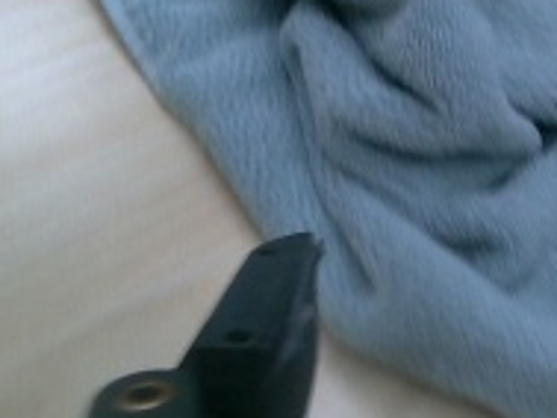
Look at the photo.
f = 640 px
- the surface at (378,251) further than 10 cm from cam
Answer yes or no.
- Yes.
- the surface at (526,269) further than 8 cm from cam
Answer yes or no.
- Yes.
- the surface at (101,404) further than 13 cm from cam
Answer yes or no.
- No.
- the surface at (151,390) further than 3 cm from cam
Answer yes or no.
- Yes.
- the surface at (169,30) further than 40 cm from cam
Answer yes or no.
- No.
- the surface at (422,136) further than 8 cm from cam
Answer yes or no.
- Yes.
